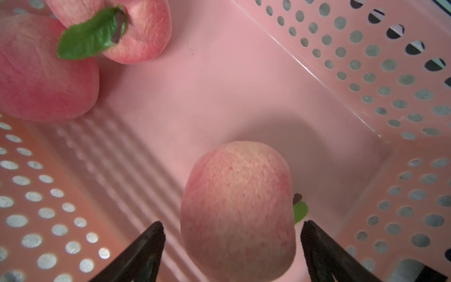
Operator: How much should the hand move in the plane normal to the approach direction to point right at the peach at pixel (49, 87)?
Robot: 12.4 centimetres to the left and 6.9 centimetres up.
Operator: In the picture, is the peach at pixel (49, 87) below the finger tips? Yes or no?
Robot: No.
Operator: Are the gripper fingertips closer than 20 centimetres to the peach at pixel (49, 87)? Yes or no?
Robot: Yes.
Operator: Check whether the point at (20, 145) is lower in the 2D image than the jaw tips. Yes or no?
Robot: No.
